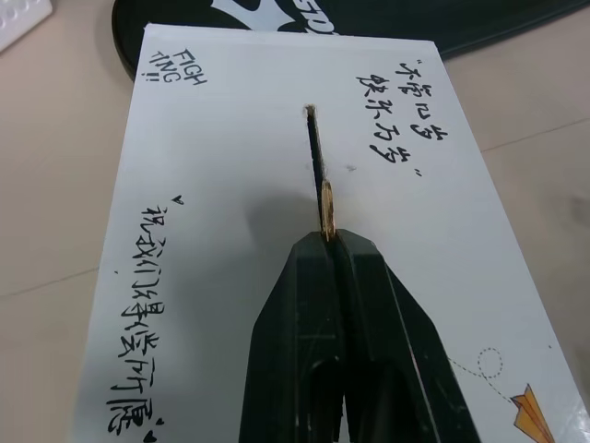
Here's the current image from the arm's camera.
From the camera's viewpoint, the farther of the spot at (530,297) and the spot at (334,332) is the spot at (530,297).
The additional distance from the camera to the spot at (470,139), beyond the small round gold coin seen at (325,210), is 2.9 cm.
The estimated depth of the spot at (286,296) from the camera is 6.9 cm.
The image puts the spot at (515,364) at a depth of 9.7 cm.
In the real scene, the spot at (530,297) and the small round gold coin seen at (325,210) are separated by 6.5 cm, point to point.
From the look of it, the spot at (447,278) is 10.7 cm from the camera.
